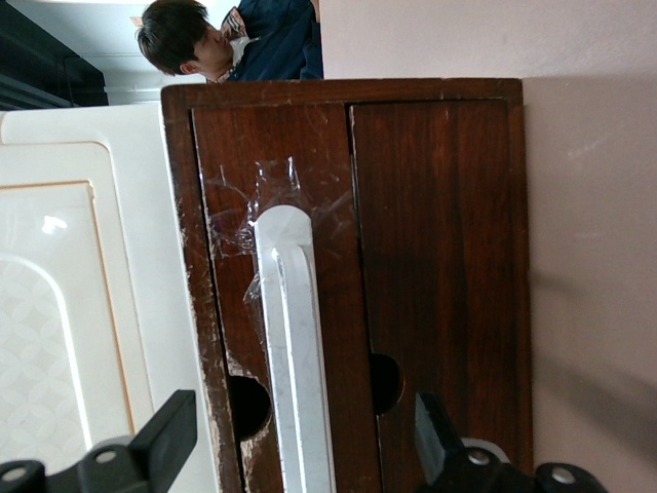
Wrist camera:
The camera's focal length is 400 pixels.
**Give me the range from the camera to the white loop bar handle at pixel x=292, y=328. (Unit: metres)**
0.187 m

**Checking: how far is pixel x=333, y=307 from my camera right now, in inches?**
8.9 in

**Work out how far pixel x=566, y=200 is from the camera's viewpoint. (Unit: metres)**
0.223 m

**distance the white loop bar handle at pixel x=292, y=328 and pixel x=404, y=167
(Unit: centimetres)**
11.0 cm

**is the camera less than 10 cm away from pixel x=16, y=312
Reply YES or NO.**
NO

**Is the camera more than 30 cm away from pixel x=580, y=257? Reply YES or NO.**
NO

